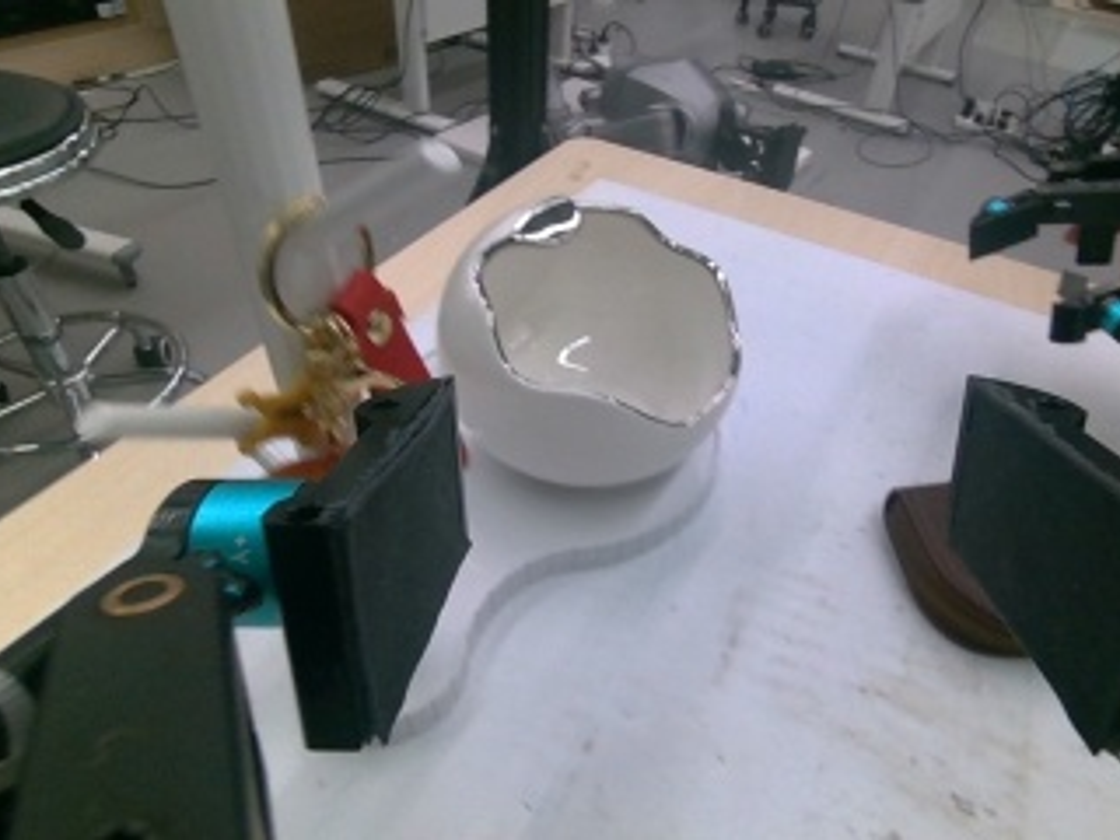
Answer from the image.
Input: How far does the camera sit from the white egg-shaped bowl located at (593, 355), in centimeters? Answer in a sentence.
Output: In camera coordinates, the white egg-shaped bowl located at (593, 355) has a depth of 37.6 cm.
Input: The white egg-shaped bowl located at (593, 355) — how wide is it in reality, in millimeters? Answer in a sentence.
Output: The width across the white egg-shaped bowl located at (593, 355) works out to 133 mm.
